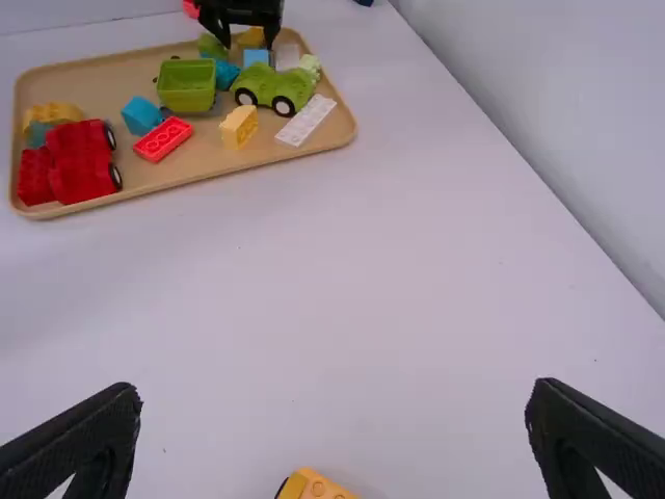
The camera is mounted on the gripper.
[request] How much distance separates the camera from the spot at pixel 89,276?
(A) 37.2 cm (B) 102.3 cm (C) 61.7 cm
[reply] (A)
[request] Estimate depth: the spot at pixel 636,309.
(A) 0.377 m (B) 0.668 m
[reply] (A)
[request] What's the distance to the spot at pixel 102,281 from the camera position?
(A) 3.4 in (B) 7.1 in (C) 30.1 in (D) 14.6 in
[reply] (D)
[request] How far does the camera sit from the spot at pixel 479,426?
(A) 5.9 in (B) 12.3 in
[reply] (B)
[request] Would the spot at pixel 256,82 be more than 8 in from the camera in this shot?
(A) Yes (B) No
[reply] (A)
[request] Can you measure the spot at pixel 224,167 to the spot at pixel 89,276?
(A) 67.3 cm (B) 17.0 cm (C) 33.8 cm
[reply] (B)
